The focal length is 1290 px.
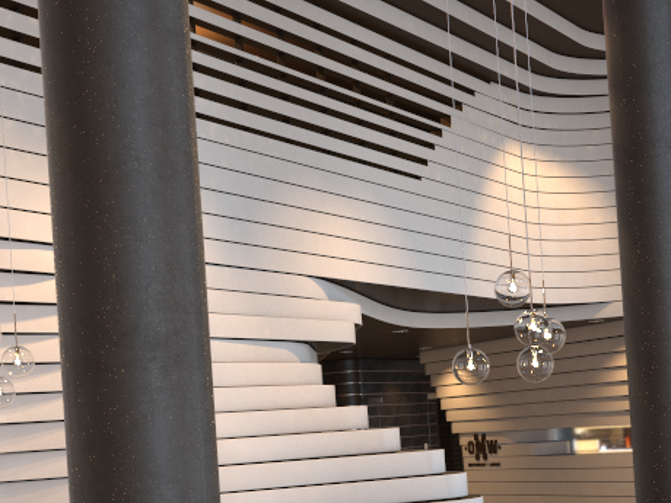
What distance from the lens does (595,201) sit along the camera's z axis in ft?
49.0

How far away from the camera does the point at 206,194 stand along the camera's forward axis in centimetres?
936

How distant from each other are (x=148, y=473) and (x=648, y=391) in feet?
14.3

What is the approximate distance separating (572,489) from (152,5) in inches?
570

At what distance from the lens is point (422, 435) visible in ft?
63.7

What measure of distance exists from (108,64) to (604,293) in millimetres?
12229

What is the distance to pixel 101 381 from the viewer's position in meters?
3.04

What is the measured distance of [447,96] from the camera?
43.2 feet

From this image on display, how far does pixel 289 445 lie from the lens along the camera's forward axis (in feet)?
29.0

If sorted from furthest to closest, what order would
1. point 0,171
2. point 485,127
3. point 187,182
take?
point 485,127 → point 0,171 → point 187,182

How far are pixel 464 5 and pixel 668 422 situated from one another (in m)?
6.71

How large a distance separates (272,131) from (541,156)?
5.38 meters

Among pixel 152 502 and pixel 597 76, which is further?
pixel 597 76

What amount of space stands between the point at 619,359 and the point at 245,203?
7424 mm

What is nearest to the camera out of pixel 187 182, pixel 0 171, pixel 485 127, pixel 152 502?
pixel 152 502

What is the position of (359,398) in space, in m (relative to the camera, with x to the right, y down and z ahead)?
(0.37, 2.28, 19.85)

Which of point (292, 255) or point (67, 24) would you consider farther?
point (292, 255)

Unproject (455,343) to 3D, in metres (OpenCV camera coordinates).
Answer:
(1.67, 1.28, 17.85)

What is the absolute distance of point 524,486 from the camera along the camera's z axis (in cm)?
1751

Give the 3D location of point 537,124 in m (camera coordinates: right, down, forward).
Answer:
(2.26, -1.40, 14.79)

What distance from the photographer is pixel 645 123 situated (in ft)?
22.9

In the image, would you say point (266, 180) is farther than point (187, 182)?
Yes

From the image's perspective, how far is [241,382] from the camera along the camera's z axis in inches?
361
